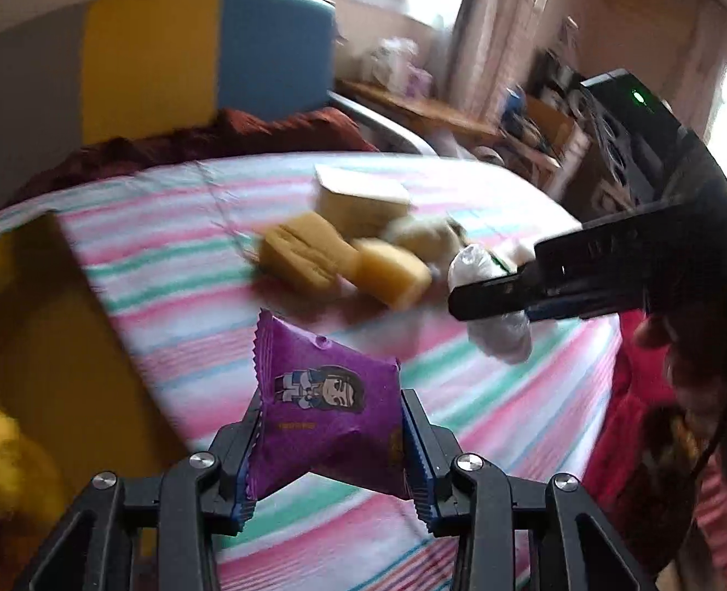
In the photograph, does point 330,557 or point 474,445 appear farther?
point 474,445

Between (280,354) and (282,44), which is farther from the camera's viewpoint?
(282,44)

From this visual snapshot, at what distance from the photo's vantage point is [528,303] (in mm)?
141

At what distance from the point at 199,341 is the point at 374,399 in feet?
0.513

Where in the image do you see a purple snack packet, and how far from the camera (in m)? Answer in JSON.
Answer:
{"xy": [327, 407], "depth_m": 0.091}

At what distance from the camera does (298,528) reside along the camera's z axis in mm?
138

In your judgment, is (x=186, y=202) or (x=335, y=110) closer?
(x=186, y=202)

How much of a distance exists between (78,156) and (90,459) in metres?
0.597

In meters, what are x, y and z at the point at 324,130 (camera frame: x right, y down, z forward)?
(-0.064, -0.294, 0.545)

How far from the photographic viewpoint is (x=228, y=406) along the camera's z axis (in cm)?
17.9

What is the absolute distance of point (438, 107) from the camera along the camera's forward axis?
1.205 m

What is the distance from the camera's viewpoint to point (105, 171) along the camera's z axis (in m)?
0.454

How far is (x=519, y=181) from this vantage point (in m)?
0.757

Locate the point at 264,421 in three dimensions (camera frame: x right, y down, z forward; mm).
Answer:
(-27, 35, 86)

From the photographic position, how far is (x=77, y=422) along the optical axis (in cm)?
13.6

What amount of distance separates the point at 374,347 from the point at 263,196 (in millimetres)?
230

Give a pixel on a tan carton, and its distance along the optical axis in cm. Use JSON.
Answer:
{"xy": [363, 195], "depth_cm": 32.8}

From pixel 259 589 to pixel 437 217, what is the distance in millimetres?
323

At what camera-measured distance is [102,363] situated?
0.556ft

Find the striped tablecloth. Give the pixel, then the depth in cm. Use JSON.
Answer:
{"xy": [203, 309], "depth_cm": 22.6}
